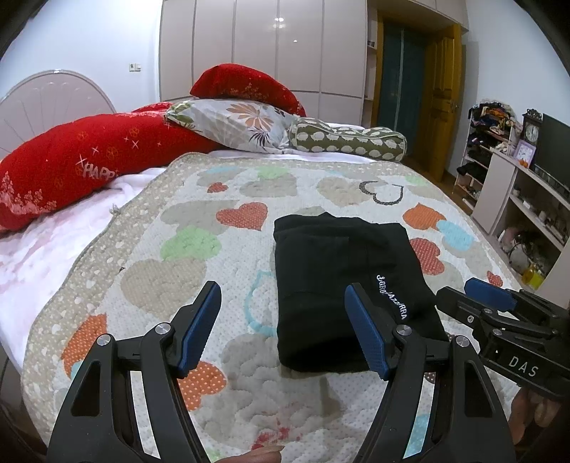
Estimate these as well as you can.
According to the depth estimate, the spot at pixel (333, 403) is fourteen centimetres from the camera.
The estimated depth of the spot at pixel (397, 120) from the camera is two hundred fifty-eight centimetres.
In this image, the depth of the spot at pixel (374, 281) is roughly twenty-two centimetres.
